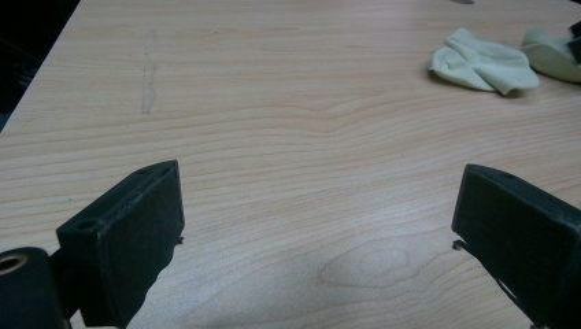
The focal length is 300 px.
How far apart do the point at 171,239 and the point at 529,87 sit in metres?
0.303

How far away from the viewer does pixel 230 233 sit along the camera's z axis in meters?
0.141

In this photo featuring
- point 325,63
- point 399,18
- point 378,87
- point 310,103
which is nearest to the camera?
point 310,103

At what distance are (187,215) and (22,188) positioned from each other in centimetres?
8.7

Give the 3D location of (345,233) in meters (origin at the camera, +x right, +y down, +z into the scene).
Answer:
(0.027, 0.034, 0.146)

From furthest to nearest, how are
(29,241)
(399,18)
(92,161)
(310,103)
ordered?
(399,18), (310,103), (92,161), (29,241)

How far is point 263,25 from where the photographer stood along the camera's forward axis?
343mm

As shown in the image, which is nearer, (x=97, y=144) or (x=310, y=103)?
(x=97, y=144)

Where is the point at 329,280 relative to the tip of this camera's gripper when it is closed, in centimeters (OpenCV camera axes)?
(0.7, 4.3, 1.5)

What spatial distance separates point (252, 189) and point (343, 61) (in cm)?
18.3

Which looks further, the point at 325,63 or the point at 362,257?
the point at 325,63

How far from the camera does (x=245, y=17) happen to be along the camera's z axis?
35.8 cm

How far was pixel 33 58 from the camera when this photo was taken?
0.961 m

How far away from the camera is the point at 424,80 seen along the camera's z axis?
0.270m

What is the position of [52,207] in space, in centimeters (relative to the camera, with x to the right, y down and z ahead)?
(-11.6, 2.1, 14.4)

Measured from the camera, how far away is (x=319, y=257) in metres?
0.136

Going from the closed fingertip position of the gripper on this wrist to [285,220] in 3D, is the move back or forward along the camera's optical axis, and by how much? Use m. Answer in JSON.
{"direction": "forward", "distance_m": 0.036}

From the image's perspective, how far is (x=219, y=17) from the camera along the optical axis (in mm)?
351

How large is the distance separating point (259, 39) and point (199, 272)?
0.258 metres

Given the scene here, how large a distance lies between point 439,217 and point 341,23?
0.949ft

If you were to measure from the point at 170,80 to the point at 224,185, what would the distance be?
0.124 metres

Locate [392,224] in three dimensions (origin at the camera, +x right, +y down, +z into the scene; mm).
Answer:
(52, 30, 152)

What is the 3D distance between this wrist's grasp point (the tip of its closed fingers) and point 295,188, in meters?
0.052

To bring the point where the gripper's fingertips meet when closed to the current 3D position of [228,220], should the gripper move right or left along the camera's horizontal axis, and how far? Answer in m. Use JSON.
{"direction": "left", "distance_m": 0.040}

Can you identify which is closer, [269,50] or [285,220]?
[285,220]

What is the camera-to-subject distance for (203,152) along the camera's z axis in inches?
7.09

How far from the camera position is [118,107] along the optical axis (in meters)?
0.206
